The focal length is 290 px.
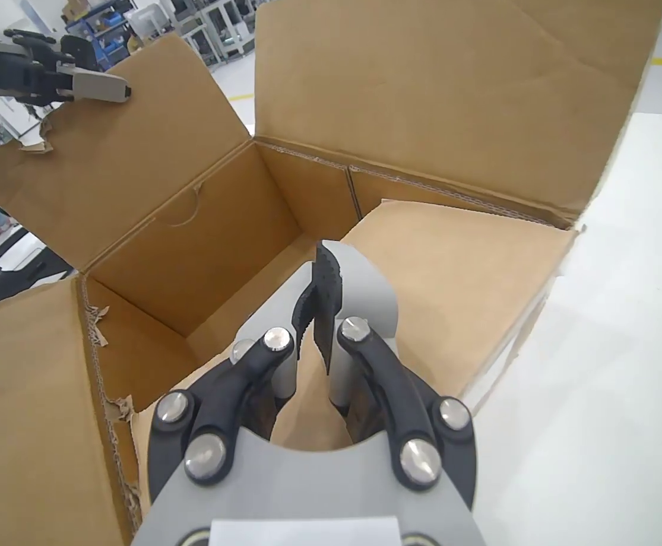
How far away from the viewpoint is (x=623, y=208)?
292 mm

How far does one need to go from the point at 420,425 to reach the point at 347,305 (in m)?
0.042

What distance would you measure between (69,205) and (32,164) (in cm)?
4.4

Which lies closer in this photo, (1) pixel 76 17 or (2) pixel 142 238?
(2) pixel 142 238

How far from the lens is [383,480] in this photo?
55mm

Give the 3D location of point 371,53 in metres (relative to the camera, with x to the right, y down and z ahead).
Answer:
(0.027, -0.151, 0.189)

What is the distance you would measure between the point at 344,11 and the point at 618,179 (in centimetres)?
35.5

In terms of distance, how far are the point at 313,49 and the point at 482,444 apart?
1.118 ft

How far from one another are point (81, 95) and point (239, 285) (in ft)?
0.855

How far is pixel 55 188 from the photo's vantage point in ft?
0.782

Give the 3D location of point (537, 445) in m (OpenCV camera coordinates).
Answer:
(0.154, 0.130, 0.210)

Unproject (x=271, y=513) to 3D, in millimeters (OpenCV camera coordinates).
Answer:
(-11, 43, 49)

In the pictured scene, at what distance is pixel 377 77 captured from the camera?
193 mm

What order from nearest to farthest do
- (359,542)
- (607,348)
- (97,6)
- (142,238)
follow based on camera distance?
1. (359,542)
2. (607,348)
3. (142,238)
4. (97,6)

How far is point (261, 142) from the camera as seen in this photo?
0.314 m

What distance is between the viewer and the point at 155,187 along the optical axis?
0.286m

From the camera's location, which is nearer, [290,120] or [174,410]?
[174,410]

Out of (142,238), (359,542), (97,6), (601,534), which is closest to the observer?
(359,542)

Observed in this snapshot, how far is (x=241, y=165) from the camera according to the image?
0.325 metres

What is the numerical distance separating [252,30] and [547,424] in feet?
18.046

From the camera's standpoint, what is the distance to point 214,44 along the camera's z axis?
3976 millimetres

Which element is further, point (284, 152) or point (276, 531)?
point (284, 152)

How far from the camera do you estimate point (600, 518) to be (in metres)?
0.174
